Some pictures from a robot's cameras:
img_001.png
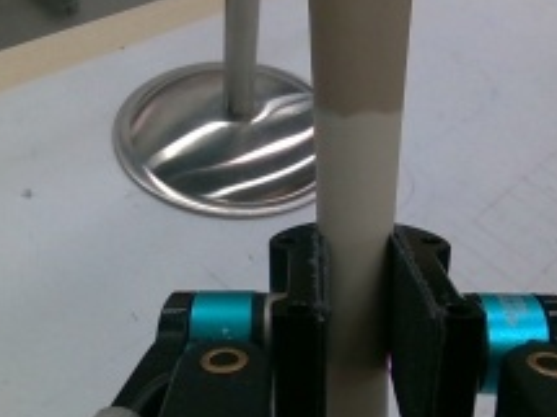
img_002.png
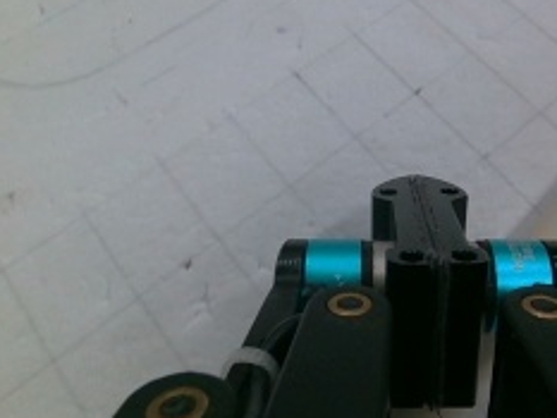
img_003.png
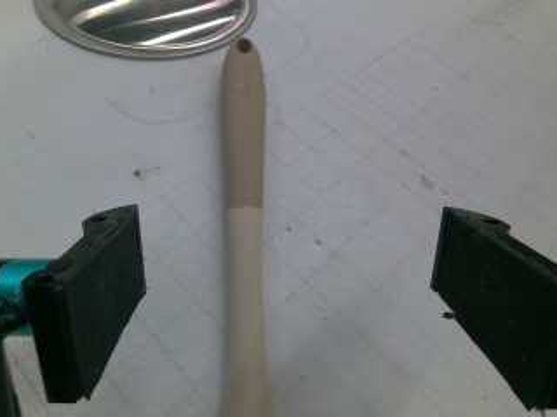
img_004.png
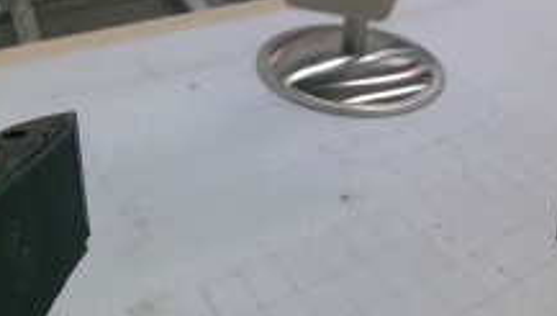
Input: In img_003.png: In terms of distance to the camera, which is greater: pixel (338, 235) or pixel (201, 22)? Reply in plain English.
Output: The farther one is pixel (201, 22).
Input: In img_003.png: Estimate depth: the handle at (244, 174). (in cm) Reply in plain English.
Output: 17.6 cm from the camera.
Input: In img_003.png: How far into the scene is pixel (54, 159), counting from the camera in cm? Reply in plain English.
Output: That's 17.1 cm.
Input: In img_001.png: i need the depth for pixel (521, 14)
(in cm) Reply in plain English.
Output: Somewhere near 50.7 cm.
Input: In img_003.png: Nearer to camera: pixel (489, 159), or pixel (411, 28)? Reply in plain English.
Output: Pixel (489, 159), I think.
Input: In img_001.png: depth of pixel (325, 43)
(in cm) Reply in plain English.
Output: Roughly 8.7 cm from the viewpoint.
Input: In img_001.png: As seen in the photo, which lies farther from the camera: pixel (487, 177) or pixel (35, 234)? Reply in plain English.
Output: Pixel (487, 177) is deeper.
